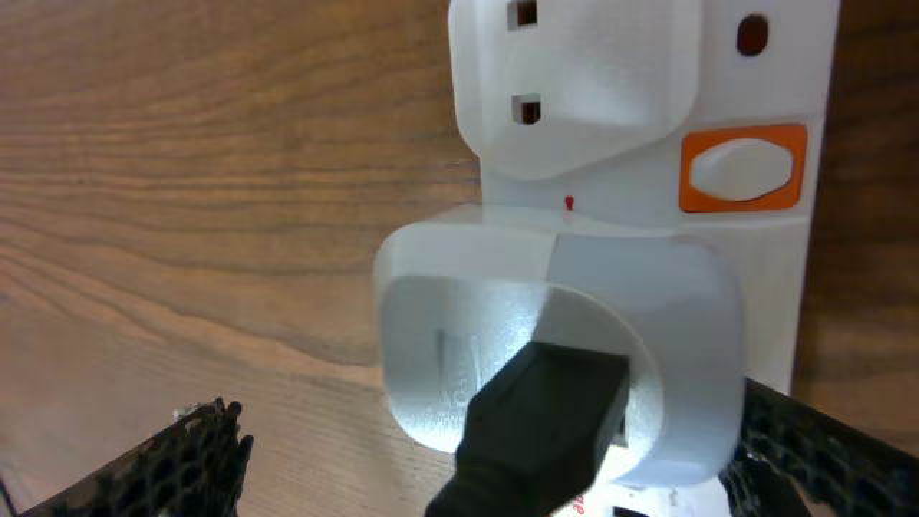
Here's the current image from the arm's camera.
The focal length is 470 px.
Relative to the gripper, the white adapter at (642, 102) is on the right.
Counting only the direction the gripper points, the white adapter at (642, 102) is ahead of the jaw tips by 2 centimeters.
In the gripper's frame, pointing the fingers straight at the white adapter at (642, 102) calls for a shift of 3 centimeters to the right and 6 centimeters up.
